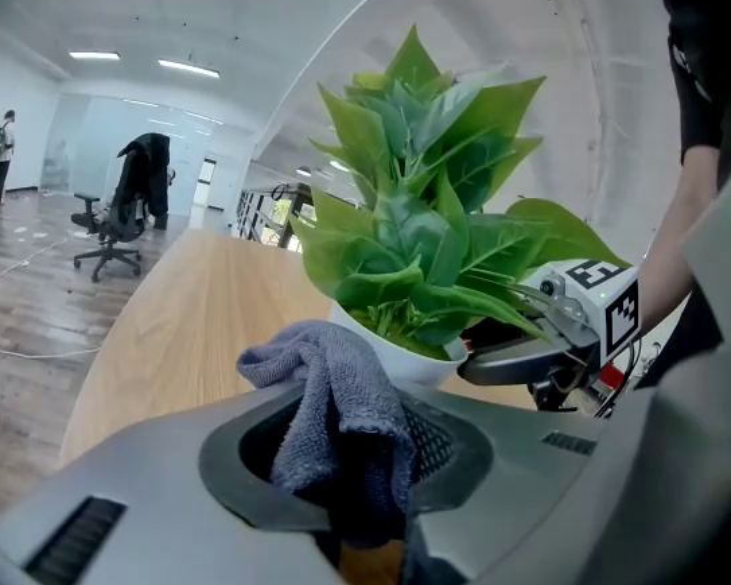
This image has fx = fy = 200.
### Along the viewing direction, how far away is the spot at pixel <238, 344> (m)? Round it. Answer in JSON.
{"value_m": 0.20}

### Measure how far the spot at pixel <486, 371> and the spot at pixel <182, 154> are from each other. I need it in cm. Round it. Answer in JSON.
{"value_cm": 507}

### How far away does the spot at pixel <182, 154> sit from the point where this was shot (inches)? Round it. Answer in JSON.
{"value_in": 98}

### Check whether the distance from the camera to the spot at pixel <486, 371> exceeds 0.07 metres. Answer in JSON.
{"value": true}

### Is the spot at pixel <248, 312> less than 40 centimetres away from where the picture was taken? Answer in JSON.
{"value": true}

